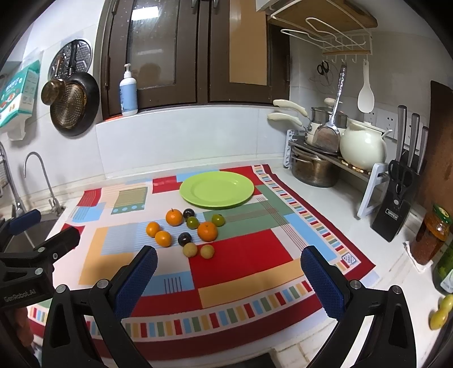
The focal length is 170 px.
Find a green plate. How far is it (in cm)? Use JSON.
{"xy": [213, 189], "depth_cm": 52.7}
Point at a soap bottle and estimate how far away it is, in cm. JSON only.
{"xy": [128, 86], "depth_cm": 40.7}
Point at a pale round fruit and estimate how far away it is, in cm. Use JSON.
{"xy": [206, 250], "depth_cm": 29.9}
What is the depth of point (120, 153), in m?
0.503
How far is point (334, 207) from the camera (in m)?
0.454
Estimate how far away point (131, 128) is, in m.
0.478
